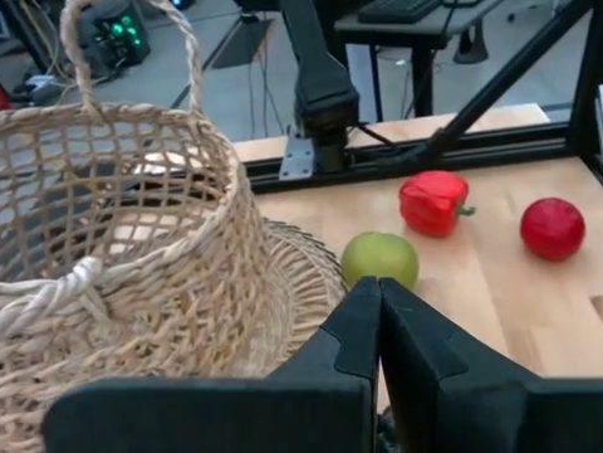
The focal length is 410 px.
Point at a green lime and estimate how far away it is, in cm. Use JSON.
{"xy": [378, 256], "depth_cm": 40.3}
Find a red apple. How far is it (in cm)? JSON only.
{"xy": [552, 225], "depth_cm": 42.5}
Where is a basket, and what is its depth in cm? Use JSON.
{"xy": [74, 300], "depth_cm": 23.3}
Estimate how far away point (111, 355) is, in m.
0.260
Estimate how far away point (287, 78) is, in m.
3.114
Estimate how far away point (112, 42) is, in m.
3.708
